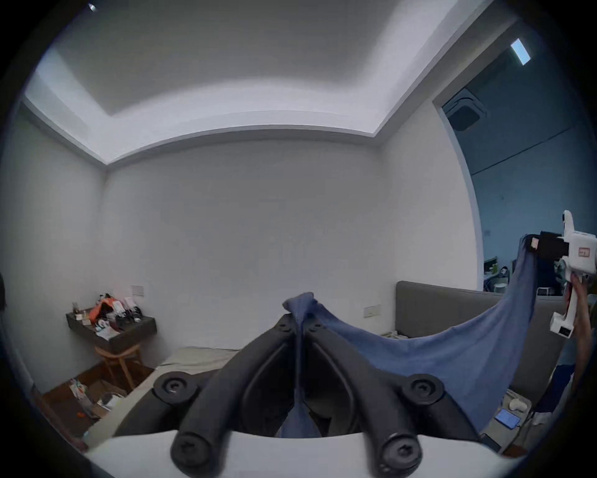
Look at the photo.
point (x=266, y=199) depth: 1.41 metres.
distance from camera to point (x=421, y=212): 1.17 metres.
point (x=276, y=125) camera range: 1.34 metres.
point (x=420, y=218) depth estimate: 1.19 metres.
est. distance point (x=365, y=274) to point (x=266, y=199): 1.05 metres.
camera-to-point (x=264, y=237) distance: 1.38 metres.
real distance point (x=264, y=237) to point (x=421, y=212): 1.27 metres.
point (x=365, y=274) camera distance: 1.45 metres.
